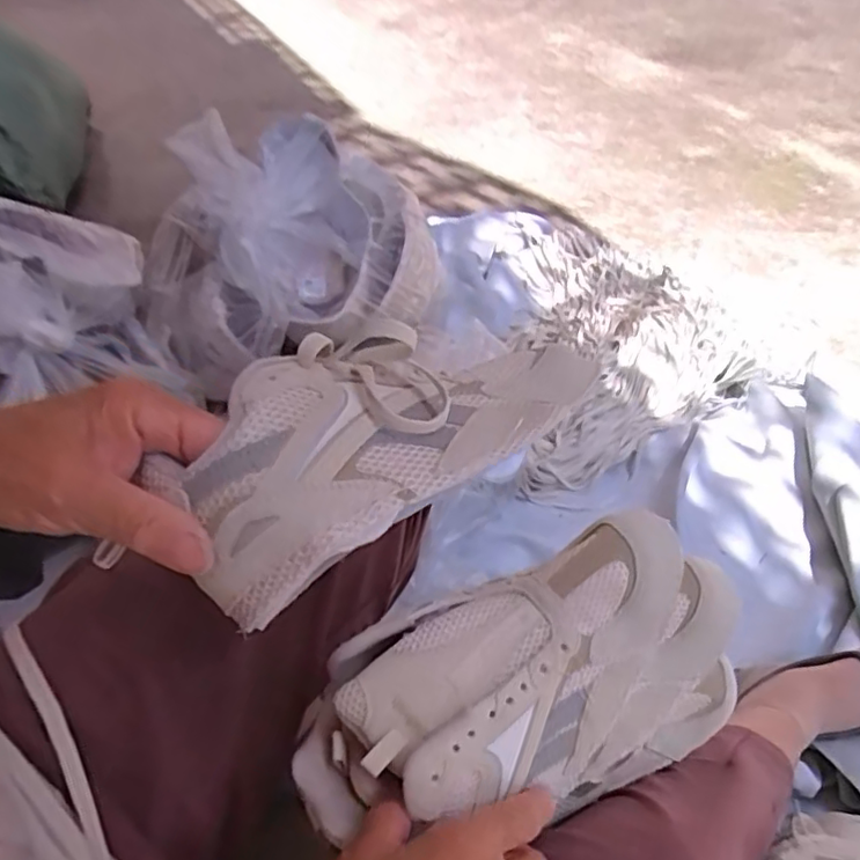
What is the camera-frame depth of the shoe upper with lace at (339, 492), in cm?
31.8
